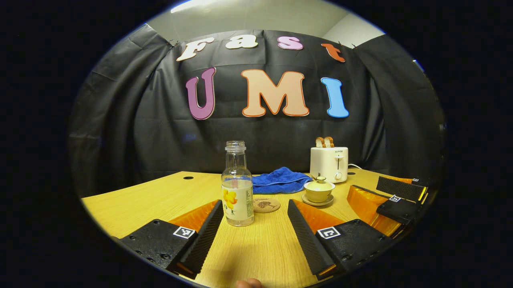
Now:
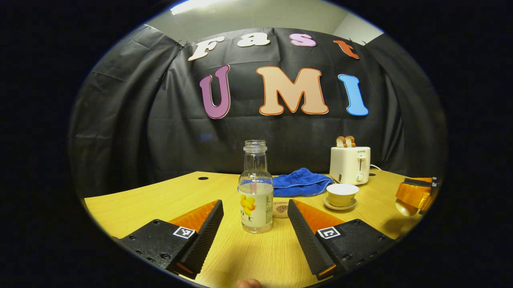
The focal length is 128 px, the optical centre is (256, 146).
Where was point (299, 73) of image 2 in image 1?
[282, 76]
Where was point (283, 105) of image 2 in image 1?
[265, 107]
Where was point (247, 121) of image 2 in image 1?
[231, 122]
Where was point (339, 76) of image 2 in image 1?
[322, 79]
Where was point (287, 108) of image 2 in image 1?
[269, 110]
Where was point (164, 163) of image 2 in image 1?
[150, 163]
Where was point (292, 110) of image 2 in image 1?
[274, 112]
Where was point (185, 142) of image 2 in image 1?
[170, 142]
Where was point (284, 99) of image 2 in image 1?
[266, 101]
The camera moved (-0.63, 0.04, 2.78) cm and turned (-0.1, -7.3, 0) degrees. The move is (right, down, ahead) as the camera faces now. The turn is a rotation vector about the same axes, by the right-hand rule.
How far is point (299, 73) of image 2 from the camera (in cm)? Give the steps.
Match in image 1: (282, 76)
Lens distortion: too large to triangulate
Depth by eye: about 52.4 cm
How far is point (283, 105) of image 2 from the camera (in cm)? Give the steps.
Match in image 1: (265, 107)
Lens distortion: too large to triangulate
Depth by eye: about 56.8 cm
